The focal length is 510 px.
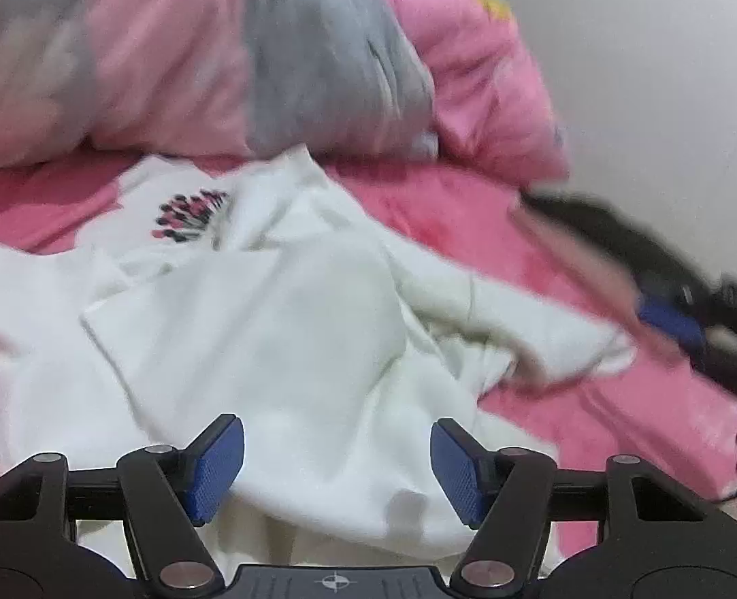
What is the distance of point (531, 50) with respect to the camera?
1.625 m

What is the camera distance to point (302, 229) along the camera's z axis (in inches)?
15.15

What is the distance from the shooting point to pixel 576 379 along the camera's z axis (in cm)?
40.0

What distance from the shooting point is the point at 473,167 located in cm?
76.6

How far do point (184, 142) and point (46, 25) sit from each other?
7.31 inches

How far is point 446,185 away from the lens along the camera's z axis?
0.683 metres

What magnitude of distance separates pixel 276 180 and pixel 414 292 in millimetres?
160

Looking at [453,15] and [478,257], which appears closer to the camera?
[478,257]

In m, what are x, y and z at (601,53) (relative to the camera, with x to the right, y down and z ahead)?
(0.758, -0.788, 1.388)

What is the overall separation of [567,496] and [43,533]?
0.298ft

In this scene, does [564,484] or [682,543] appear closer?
[682,543]

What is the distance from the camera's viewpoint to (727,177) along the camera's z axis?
3.645 feet

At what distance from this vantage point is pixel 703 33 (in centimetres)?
108.9

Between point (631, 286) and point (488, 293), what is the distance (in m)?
0.237

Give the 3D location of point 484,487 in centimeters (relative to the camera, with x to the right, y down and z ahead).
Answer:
(2.3, 3.6, 9.2)

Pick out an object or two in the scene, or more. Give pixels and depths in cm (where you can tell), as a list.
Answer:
- white garment (267, 336)
- white wall (709, 63): 109.6 cm

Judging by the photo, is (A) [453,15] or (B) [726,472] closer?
(B) [726,472]

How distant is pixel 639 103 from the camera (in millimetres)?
1308
